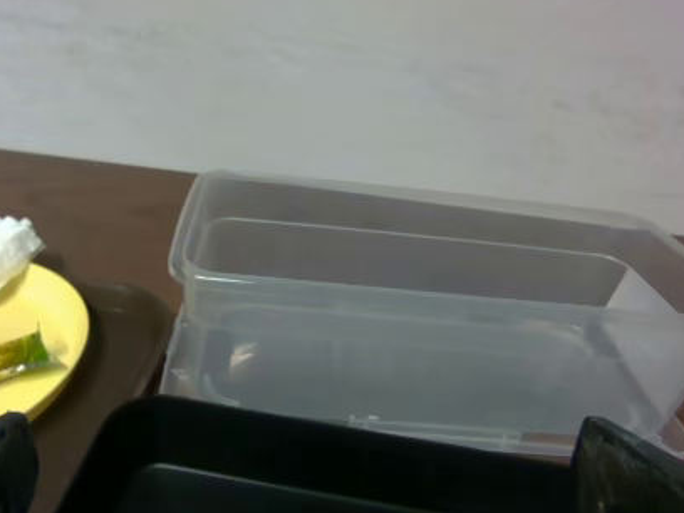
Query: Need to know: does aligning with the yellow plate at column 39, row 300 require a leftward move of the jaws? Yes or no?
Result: Yes.
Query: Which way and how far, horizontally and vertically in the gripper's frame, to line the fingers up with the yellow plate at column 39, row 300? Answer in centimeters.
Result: 17.4 to the left, then 10.2 down
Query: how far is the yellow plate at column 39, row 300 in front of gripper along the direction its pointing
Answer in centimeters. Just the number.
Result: 24.7
